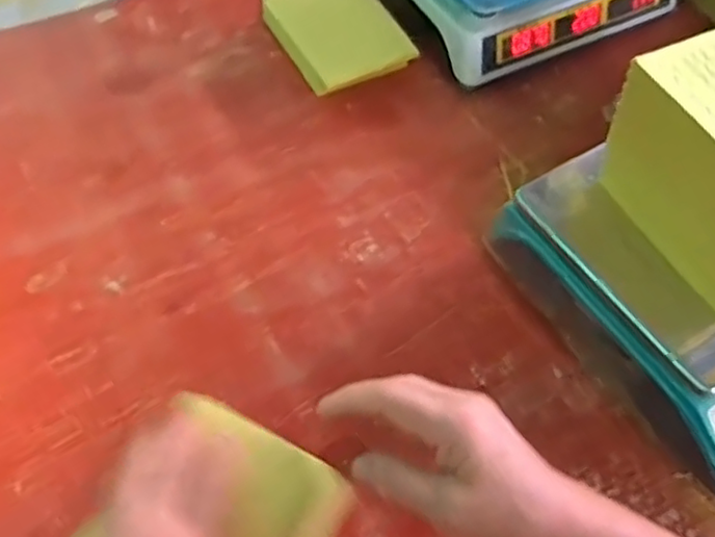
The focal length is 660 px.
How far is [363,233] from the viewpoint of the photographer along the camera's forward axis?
0.671 meters

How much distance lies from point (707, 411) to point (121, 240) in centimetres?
54.1

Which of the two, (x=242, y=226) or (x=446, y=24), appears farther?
(x=446, y=24)

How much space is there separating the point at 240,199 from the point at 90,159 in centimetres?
16.9

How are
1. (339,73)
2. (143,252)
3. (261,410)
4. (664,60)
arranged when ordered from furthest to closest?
(339,73)
(143,252)
(261,410)
(664,60)

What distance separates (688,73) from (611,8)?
345 mm

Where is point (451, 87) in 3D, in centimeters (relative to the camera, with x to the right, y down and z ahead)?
(11.1, -20.7, 78.7)

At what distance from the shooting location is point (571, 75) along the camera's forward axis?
2.675ft

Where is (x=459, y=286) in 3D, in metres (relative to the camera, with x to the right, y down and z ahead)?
(0.099, 0.019, 0.634)

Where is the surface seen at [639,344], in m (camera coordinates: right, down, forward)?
(0.219, 0.060, 0.500)

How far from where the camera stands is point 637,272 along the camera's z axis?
0.519m

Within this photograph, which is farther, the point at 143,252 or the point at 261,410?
the point at 143,252

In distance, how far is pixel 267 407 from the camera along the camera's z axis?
1.854ft

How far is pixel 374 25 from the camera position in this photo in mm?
781

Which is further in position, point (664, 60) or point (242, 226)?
point (242, 226)

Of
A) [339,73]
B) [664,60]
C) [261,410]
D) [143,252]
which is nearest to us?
[664,60]

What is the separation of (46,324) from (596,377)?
0.493 metres

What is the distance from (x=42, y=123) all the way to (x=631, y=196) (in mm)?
612

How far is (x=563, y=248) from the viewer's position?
53.8 centimetres

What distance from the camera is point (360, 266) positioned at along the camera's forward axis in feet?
2.129

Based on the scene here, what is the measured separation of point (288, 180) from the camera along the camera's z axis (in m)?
0.711

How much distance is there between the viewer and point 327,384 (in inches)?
22.63

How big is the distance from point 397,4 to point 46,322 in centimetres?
53.8
